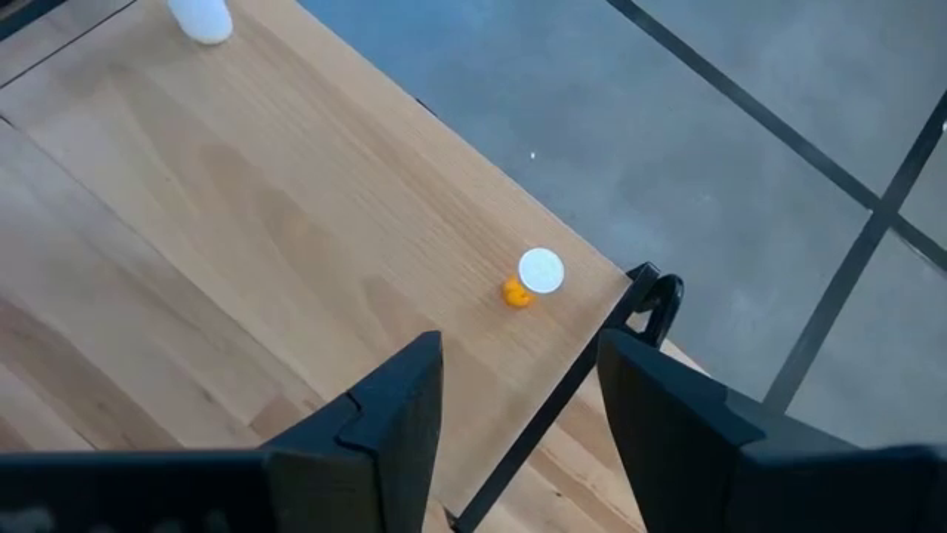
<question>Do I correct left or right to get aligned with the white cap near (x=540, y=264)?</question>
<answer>right</answer>
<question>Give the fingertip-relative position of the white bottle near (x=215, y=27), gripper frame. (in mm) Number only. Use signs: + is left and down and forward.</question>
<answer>[198, -96, 273]</answer>
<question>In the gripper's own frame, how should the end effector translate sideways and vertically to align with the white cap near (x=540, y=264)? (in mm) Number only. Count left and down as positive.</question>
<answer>[-22, 38]</answer>
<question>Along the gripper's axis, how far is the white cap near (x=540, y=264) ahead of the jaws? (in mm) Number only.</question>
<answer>161</answer>
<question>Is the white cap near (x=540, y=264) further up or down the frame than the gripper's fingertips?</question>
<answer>up</answer>
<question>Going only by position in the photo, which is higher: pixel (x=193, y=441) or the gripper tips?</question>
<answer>the gripper tips</answer>
